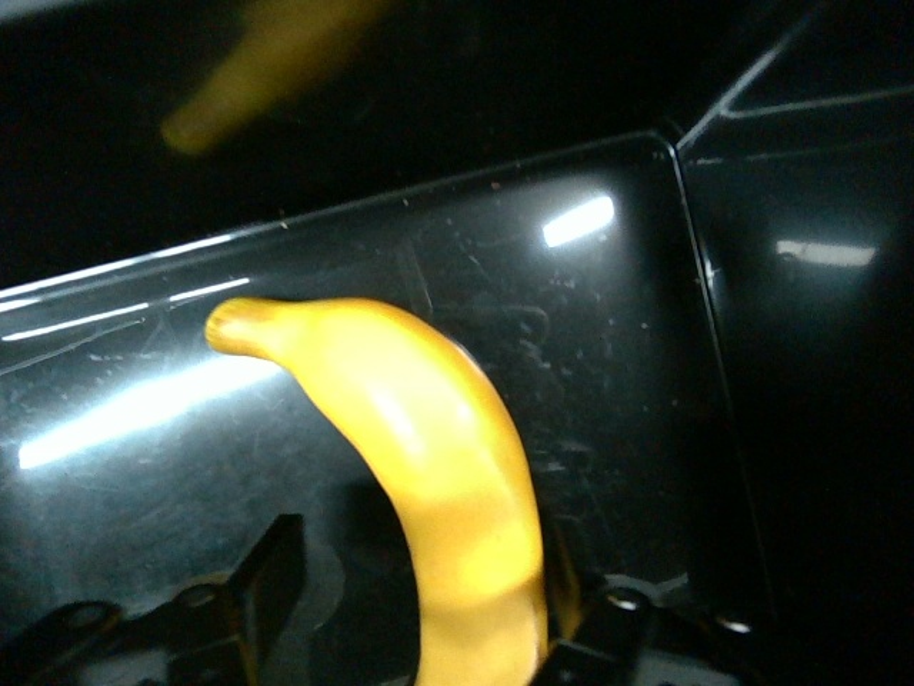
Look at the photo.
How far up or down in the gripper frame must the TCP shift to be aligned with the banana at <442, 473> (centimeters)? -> up 3.6 cm
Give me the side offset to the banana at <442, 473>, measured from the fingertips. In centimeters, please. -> right 0.6 cm
